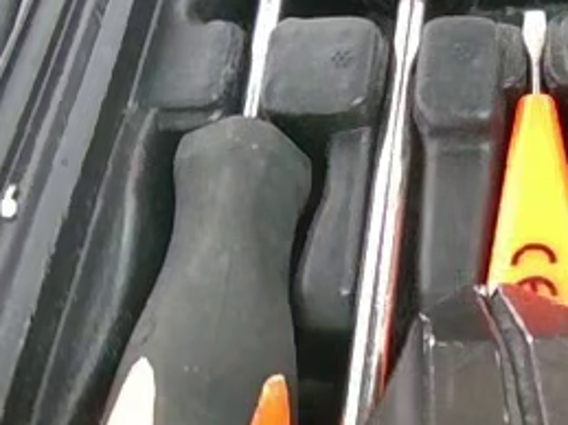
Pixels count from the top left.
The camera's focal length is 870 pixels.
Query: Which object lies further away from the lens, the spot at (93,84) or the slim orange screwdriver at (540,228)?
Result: spot at (93,84)
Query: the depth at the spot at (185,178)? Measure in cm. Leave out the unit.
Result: 11.9
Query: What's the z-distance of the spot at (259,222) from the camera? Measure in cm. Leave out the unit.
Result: 11.3
